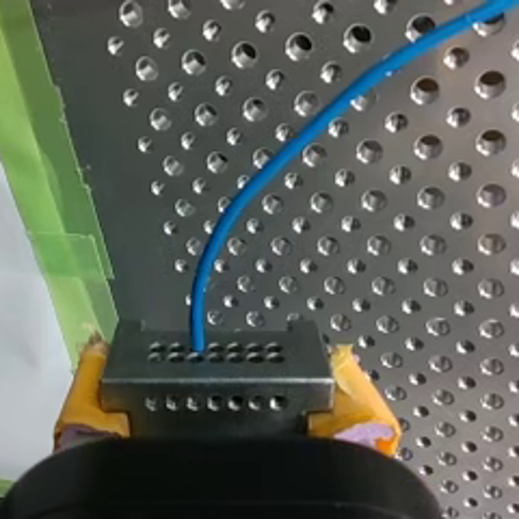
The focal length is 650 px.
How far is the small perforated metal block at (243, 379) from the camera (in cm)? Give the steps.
Physical size ≈ 4.0 cm
Opposite edges: (102, 379), (331, 379)
Apparent size = 331 - 102 = 229 px
Depth = focal length * physical size / apparent size = 650 * 4.0 / 229 = 11.4 cm
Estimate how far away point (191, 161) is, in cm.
26.7
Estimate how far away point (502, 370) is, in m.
0.27
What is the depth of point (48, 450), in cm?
44.3
